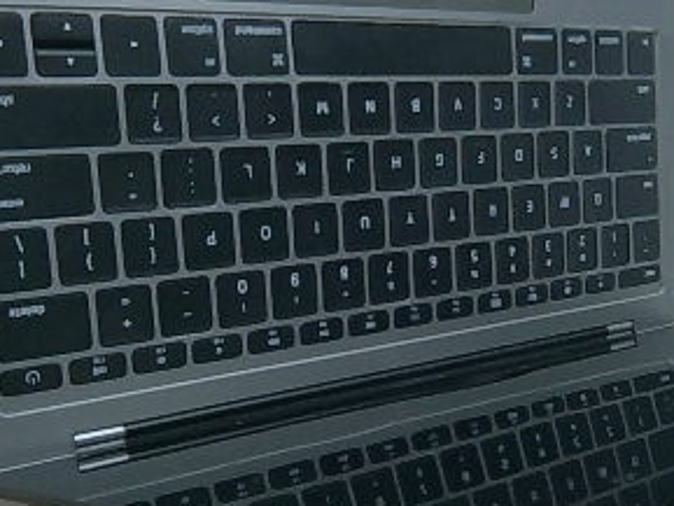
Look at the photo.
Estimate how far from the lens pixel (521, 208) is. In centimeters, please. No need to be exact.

Somewhere near 40 cm.

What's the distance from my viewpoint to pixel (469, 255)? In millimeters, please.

Somewhere near 382 mm.

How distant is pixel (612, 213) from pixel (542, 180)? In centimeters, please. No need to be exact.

~4 cm

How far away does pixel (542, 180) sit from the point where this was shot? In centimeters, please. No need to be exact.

Maybe 40 cm.

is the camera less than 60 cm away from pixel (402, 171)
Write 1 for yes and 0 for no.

1

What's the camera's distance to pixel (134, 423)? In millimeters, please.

It's roughly 311 mm from the lens.

